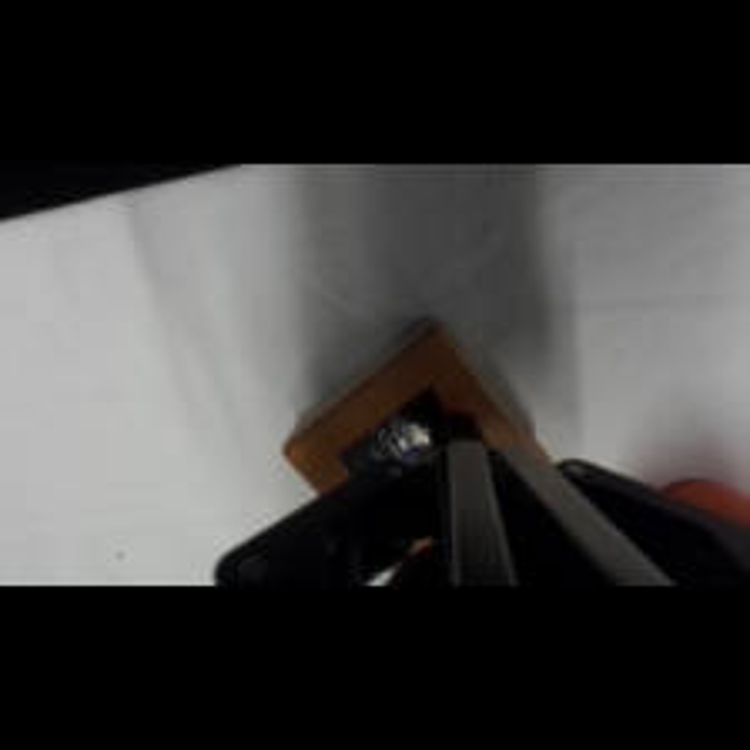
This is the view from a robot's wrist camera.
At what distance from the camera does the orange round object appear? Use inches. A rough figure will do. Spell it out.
seven inches
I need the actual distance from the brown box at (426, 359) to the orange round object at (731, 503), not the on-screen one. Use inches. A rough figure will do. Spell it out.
six inches
